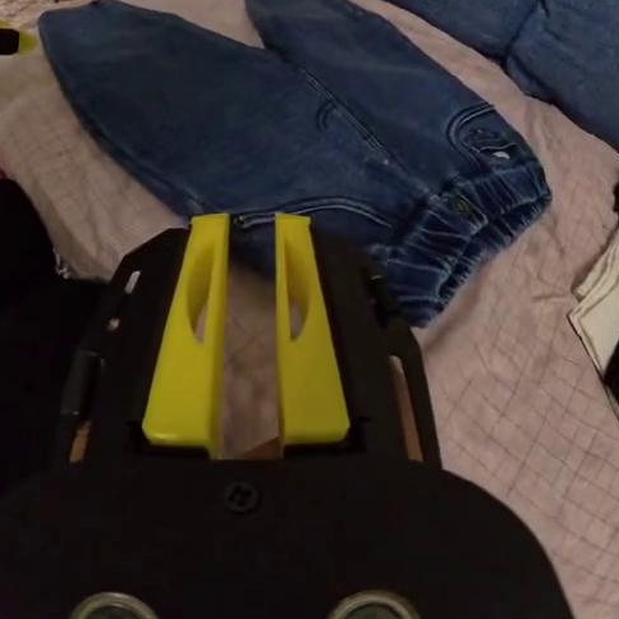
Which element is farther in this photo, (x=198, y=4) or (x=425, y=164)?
(x=198, y=4)

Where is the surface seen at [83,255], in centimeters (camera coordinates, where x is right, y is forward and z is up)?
(-28.1, 38.7, 5.7)

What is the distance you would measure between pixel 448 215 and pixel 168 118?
1.393 feet

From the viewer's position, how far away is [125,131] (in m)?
0.42

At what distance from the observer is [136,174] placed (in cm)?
39.3

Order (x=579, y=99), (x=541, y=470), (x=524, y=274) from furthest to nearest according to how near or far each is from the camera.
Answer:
(x=579, y=99)
(x=524, y=274)
(x=541, y=470)

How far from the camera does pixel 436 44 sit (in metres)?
0.77

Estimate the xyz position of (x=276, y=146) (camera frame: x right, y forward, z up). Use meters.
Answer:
(-0.043, 0.462, 0.226)

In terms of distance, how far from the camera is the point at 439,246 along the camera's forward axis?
0.42 meters

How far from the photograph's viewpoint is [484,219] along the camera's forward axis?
1.512ft

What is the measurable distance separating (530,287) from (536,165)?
0.21 m

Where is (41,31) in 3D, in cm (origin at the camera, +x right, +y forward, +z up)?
(-61.4, 49.3, 60.2)

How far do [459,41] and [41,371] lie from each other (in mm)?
1220

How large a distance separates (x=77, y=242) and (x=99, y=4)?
0.76m

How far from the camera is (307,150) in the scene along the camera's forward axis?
0.47m

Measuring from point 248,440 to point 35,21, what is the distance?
3.787ft

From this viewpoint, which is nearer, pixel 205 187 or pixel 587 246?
pixel 205 187

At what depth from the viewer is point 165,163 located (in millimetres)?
407

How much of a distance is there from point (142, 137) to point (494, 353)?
54.2cm

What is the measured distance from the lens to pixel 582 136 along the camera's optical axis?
71.9cm

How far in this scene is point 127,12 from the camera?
580 mm

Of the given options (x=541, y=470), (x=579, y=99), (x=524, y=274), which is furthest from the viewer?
(x=579, y=99)

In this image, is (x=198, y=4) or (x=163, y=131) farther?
(x=198, y=4)
